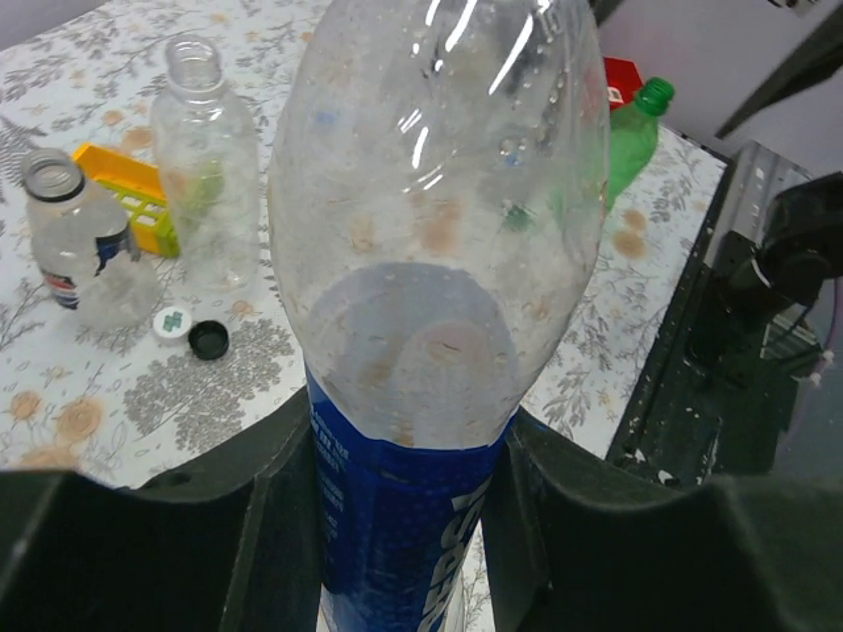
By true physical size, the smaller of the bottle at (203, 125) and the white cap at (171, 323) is the white cap.
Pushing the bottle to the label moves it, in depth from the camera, closer
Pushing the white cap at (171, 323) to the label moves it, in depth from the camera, closer
